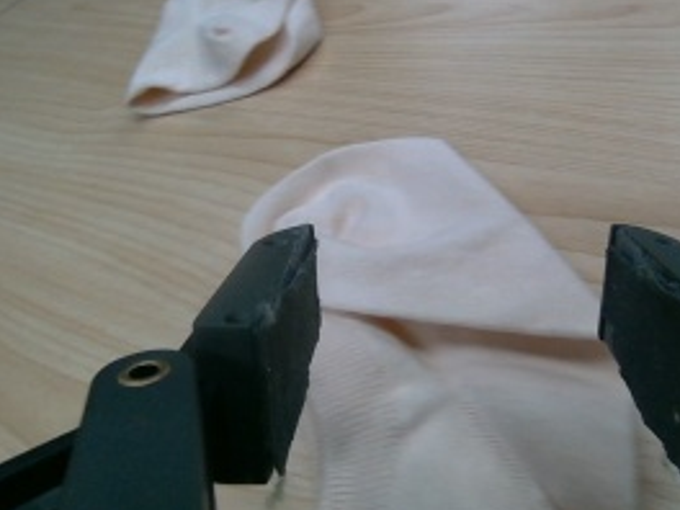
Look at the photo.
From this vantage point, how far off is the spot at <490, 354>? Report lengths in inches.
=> Approximately 5.6 inches
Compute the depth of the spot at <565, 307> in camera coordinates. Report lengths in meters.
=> Approximately 0.142 meters
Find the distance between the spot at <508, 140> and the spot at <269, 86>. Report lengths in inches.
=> Approximately 4.9 inches
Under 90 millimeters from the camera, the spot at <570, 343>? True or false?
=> False
